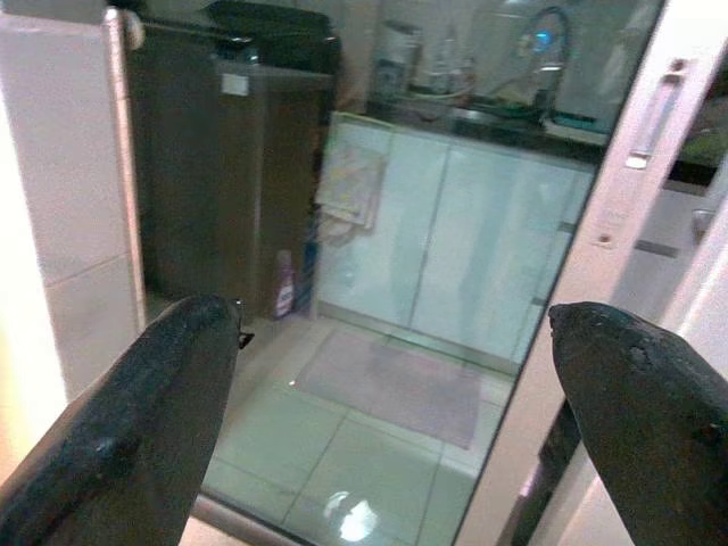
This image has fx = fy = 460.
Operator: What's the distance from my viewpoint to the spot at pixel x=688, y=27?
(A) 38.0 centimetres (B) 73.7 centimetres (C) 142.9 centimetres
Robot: (A) 38.0 centimetres
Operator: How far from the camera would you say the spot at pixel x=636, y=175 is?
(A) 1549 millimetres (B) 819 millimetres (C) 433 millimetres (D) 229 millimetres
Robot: (C) 433 millimetres
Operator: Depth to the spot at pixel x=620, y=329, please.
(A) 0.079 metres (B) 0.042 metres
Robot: (A) 0.079 metres
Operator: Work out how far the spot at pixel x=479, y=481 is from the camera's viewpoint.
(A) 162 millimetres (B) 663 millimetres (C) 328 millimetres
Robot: (B) 663 millimetres
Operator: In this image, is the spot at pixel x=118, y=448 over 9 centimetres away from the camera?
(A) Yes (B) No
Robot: (B) No
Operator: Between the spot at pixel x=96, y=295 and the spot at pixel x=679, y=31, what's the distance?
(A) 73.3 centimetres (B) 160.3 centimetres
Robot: (A) 73.3 centimetres
